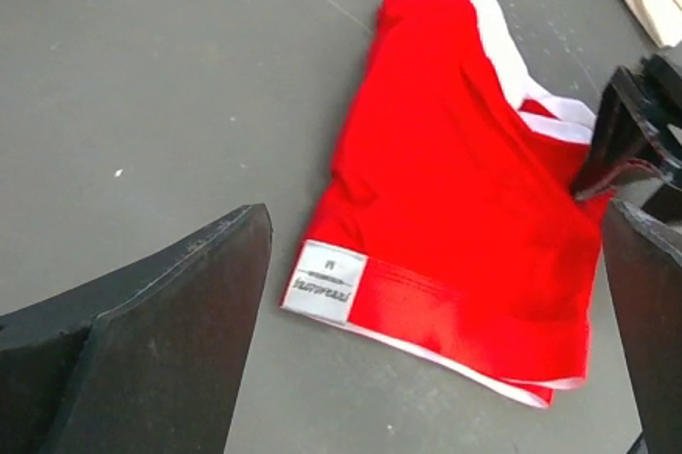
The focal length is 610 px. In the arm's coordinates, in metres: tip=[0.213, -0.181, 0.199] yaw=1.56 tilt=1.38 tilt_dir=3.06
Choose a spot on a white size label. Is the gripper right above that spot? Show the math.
White size label: at (325, 279)
Going straight down, the gripper lands at: (318, 344)
Offset right in the image: about -0.002 m
Offset up in the image: about 0.028 m
Image right, in the arm's axes = (cos(yaw), sin(yaw)) = (cos(1.56), sin(1.56)) = (0.011, 1.000)
Image up, in the arm's axes = (-sin(yaw), cos(yaw)) = (-1.000, 0.011)
Move = offset right * image right + offset up * image up = -0.002 * (0.011, 1.000) + 0.028 * (-1.000, 0.011) = (-0.028, -0.002) m
Target = tip + move = (0.213, -0.181) + (-0.028, -0.002) = (0.185, -0.183) m
Distance to move = sqrt((-0.028)^2 + (-0.002)^2) = 0.028 m
Lined up (within 0.02 m)? 0.028 >= 0.02, so no
